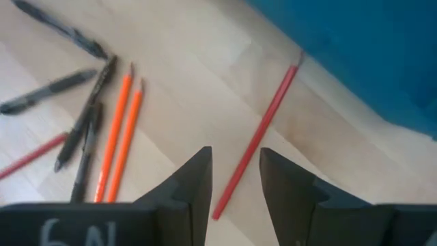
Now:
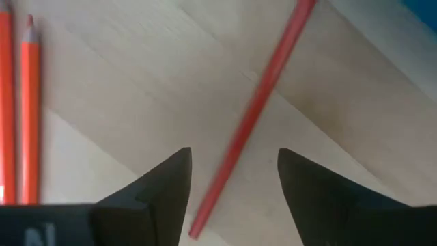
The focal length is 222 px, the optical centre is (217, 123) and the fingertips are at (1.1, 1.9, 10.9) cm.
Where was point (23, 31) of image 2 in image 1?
[136, 85]
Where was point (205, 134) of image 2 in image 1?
[228, 151]
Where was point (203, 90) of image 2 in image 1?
[230, 125]
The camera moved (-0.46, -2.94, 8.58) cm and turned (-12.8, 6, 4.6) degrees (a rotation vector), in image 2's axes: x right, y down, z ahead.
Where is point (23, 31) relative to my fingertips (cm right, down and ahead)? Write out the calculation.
Match in image 1: (136, 85)
Lens distortion: small
Corrected for the turn = (136, 85) rotated by (12.8, -6, -4.6) degrees = (97, 36)
Disparity in x = 97 - 23 = 74 px
Pixels from centre = 97 - 217 = -120 px
Depth = (focal length * move right - pixels from centre * move ahead) / disparity = (222 * (-0.46) - (-120) * 8.58) / 74 = (-102.12 - (-1029.6)) / 74 = 927.48 / 74 = 12.5 cm
Right of the camera ≈ -11.1 cm
Down from the camera ≈ -5.3 cm
Offset = (right, down, depth) - fingertips = (-11.1, -5.3, 12.5) - (1.1, 1.9, 10.9) = (-12.2, -7.2, 1.6) cm
Between the fingers? no
